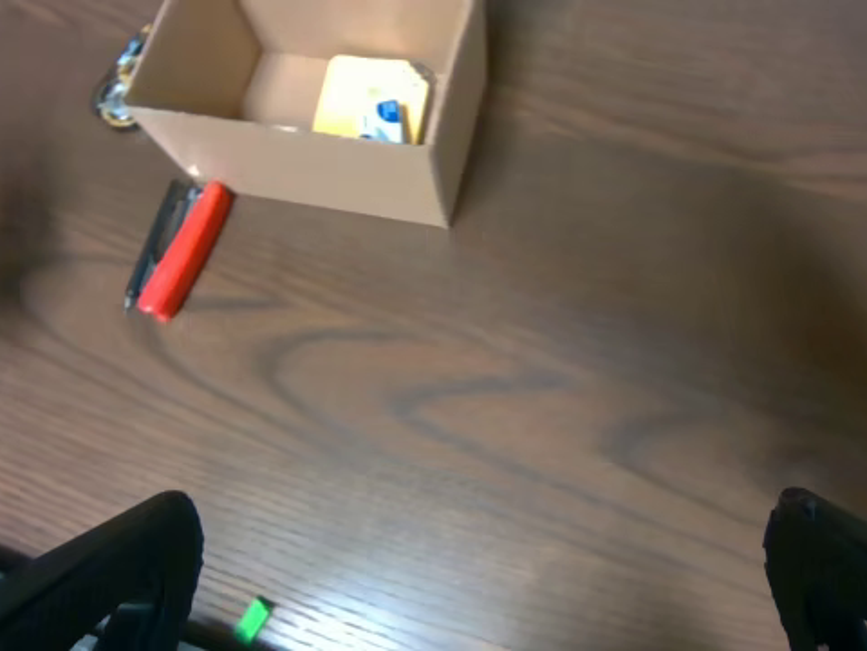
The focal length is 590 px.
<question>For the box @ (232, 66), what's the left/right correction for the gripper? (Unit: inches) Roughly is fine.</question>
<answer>left: 7 in</answer>
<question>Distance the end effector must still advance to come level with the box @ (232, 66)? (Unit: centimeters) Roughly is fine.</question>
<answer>approx. 40 cm</answer>
